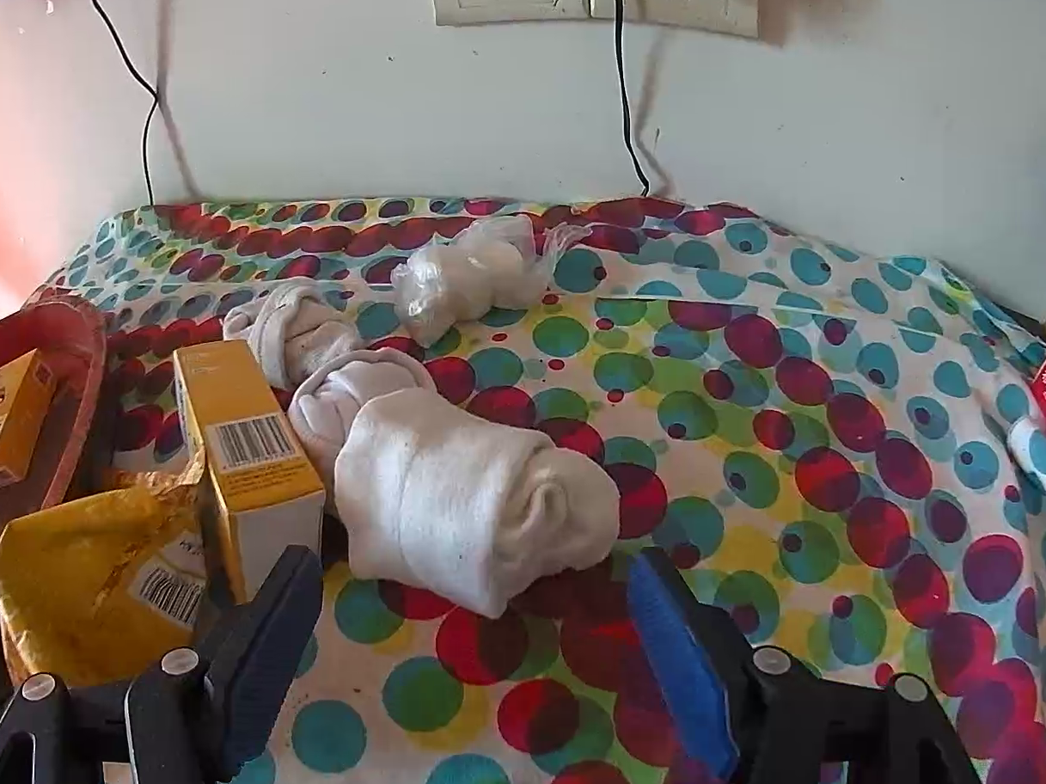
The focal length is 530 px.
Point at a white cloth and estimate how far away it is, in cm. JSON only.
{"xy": [458, 506], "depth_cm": 12.7}
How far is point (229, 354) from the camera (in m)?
0.18
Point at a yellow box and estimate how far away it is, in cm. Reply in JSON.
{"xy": [267, 486], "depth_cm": 13.8}
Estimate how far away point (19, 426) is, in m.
0.23
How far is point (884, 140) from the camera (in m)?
0.19
